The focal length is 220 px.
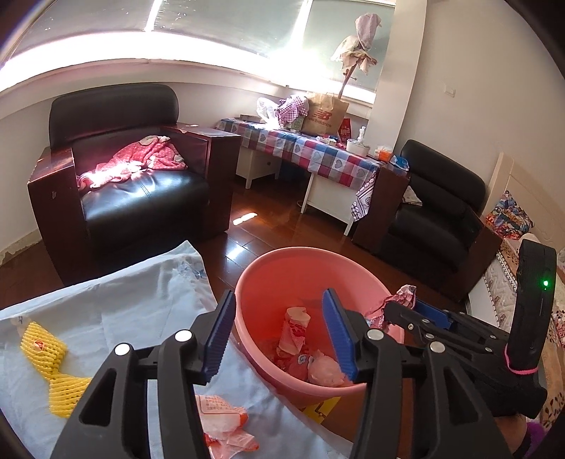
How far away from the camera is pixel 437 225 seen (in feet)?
3.454

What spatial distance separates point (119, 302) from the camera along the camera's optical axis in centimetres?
21.3

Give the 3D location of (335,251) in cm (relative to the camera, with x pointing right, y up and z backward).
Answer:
(32.3, -7.1, -125.2)

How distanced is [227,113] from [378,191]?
1350 mm

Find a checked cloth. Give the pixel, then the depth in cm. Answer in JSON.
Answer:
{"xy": [311, 152], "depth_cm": 129.9}

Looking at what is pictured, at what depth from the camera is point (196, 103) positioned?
1.267 m

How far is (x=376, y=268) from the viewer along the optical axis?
3.936 feet

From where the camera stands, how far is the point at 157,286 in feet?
0.818

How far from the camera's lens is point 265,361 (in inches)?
6.86

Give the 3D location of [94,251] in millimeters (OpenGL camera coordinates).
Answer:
(-647, -41, -550)

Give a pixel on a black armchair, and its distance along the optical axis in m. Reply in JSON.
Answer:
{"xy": [134, 170], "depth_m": 0.784}

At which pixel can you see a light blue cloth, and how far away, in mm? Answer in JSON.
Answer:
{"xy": [141, 303], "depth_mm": 226}

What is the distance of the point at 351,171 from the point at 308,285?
1046mm

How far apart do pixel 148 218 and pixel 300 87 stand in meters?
1.936

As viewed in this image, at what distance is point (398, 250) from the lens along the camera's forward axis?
46.44 inches

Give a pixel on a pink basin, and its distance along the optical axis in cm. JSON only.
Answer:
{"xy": [247, 282], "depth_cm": 26.1}

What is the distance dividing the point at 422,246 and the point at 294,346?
107.4 centimetres

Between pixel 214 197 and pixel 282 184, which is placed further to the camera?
pixel 282 184

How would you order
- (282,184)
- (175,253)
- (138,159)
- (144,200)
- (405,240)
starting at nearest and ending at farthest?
(175,253), (144,200), (138,159), (405,240), (282,184)

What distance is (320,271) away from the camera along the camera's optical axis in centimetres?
35.1

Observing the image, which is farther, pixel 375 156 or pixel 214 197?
pixel 375 156
